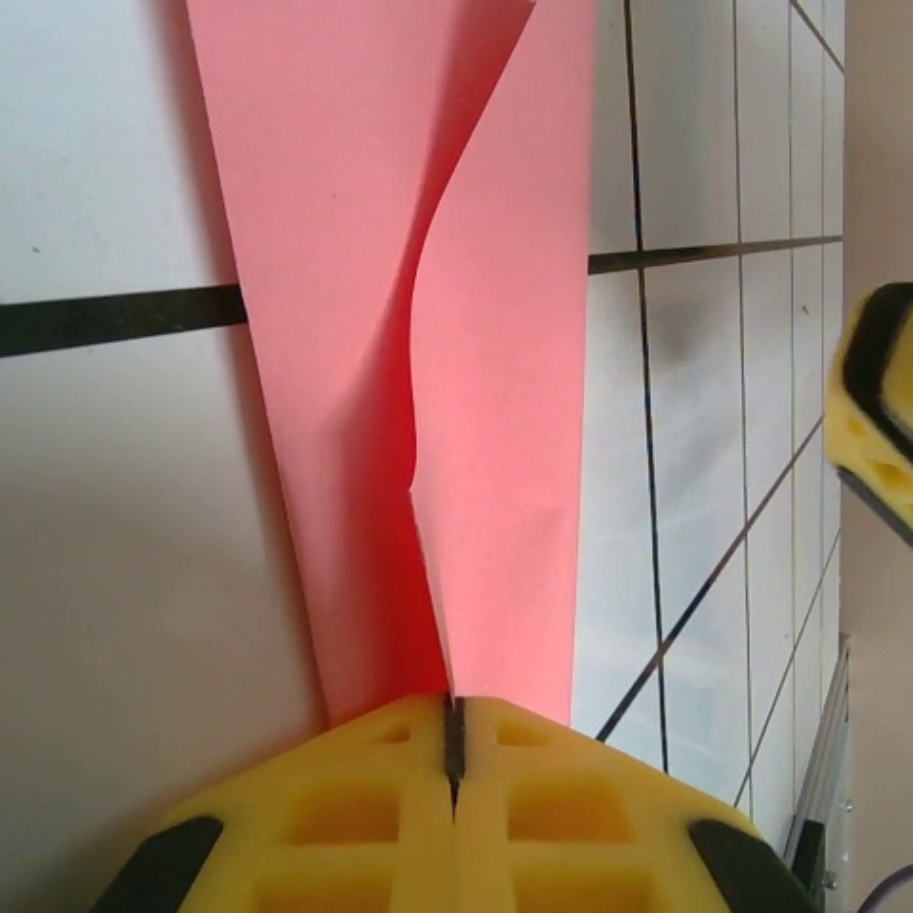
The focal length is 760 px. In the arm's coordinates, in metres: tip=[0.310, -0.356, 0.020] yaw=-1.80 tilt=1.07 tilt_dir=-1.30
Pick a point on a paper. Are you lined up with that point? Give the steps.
Paper: pixel (402, 141)
Going straight down, the gripper lands at: (384, 717)
Error right in the image ≈ -0.001 m
Error up in the image ≈ 0.074 m
Image right, in the arm's axes = (cos(yaw), sin(yaw)) = (cos(-1.80), sin(-1.80)) = (-0.227, -0.974)
Image up, in the arm's axes = (-sin(yaw), cos(yaw)) = (0.974, -0.227)
Move = error right × image right + error up × image up = -0.001 × (-0.227, -0.974) + 0.074 × (0.974, -0.227) = (0.072, -0.016) m
Goal = tip + move = (0.310, -0.356) + (0.072, -0.016) = (0.382, -0.372) m
Distance to move = √(0.072² + (-0.016)²) = 0.074 m
Lined up (within 0.02 m)? 0.074 ≥ 0.02, so no
